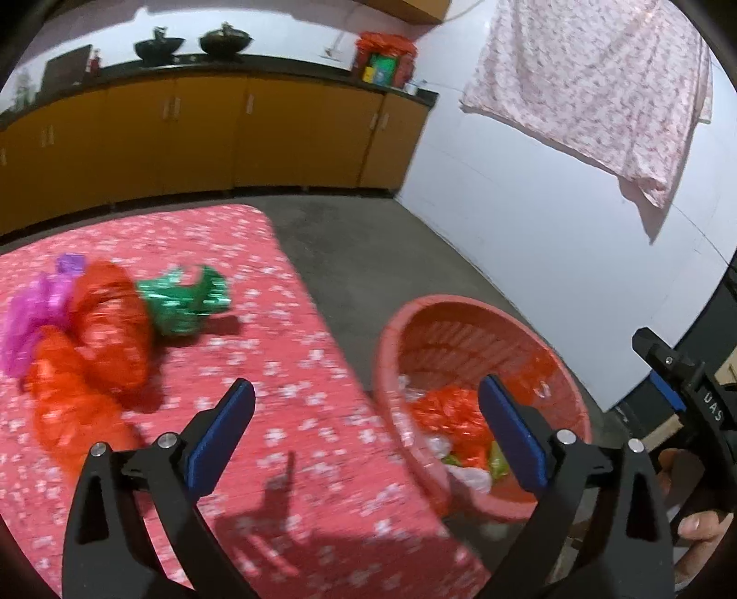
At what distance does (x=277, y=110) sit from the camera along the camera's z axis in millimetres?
1176

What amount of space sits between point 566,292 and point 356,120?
4.773 feet

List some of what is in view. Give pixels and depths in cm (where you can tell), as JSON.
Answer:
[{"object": "red flowered cloth", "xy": [286, 368], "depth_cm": 20.7}, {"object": "red plastic basket", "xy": [441, 317], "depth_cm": 34.4}, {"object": "green wrapper", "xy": [184, 300], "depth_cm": 18.3}, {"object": "purple bag", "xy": [36, 308]}]

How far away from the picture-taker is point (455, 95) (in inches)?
53.78

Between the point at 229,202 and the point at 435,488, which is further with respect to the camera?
the point at 229,202

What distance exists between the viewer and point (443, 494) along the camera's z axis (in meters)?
0.157

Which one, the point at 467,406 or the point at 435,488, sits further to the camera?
the point at 467,406

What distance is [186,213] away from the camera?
0.325 meters

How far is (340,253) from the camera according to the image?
128.5cm

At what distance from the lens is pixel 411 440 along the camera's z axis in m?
0.179

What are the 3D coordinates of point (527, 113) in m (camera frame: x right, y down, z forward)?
(0.795, -0.923, 1.025)

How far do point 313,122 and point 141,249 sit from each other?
1.402m

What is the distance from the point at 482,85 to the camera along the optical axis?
1.171 m

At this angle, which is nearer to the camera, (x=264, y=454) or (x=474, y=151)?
(x=264, y=454)

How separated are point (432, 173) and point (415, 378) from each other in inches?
63.59

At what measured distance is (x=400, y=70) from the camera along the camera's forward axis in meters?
1.517

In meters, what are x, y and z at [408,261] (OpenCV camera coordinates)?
(0.203, -0.180, 1.396)

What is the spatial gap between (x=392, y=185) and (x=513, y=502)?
6.547 ft
